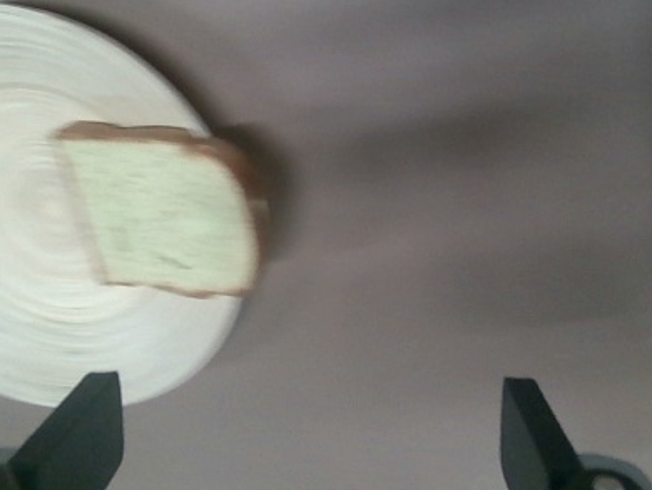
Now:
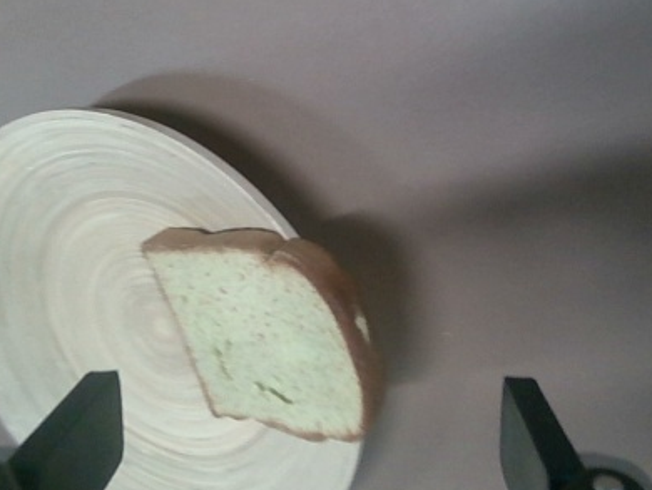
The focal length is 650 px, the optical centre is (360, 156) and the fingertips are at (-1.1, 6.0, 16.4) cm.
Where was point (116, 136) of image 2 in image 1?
[43, 34]
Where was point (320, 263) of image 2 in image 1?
[235, 157]
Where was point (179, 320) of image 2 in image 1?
[84, 201]
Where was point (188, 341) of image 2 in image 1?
[89, 220]
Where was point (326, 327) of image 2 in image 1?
[235, 206]
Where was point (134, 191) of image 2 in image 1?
[48, 85]
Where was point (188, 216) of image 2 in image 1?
[100, 112]
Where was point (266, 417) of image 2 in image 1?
[158, 281]
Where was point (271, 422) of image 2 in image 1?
[162, 285]
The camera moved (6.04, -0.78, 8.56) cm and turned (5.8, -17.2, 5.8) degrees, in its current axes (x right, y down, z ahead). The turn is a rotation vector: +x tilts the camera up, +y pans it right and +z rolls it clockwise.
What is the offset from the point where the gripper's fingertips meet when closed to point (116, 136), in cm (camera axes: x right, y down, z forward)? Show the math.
Match in image 1: (43, 34)
Lens distortion: small
With the camera's turn undone = (43, 34) rotated by (-5.8, 17.2, -5.8) degrees = (255, 129)
Shift in x = 255 - 116 = 139 px
Pixels from centre = 255 - 360 = -105 px
Depth = (focal length · move right - pixels from centre · move ahead) / shift = (650 · 6.04 - (-105) · 8.56) / 139 = (3926 - (-898.8)) / 139 = 4824.8 / 139 = 34.7 cm
Right of the camera = (x - centre x) · depth / focal length = (116 - 360) · 34.7 / 650 = -13.0 cm
Down from the camera = (y - centre y) · depth / focal length = (136 - 156) · 34.7 / 650 = -1.1 cm
From the fingertips = (right, down, depth) - fingertips = (-13.0, -1.1, 34.7) - (-1.1, 6.0, 16.4) = (-11.9, -7.1, 18.3) cm
Would closing now pinch that exact spot? no
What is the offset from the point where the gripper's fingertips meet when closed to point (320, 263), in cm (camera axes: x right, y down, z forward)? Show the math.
Match in image 1: (235, 157)
Lens distortion: small
With the camera's turn undone = (235, 157) rotated by (-5.8, 17.2, -5.8) degrees = (436, 226)
Shift in x = 436 - 320 = 116 px
Pixels from centre = 436 - 360 = 76 px
Depth = (focal length · move right - pixels from centre · move ahead) / shift = (650 · 6.04 - 76 · 8.56) / 116 = (3926 - 650.56) / 116 = 3275.44 / 116 = 28.2 cm
Right of the camera = (x - centre x) · depth / focal length = (320 - 360) · 28.2 / 650 = -1.7 cm
Down from the camera = (y - centre y) · depth / focal length = (263 - 156) · 28.2 / 650 = 4.6 cm
From the fingertips = (right, down, depth) - fingertips = (-1.7, 4.6, 28.2) - (-1.1, 6.0, 16.4) = (-0.6, -1.4, 11.8) cm
Would closing now pinch that exact spot? no
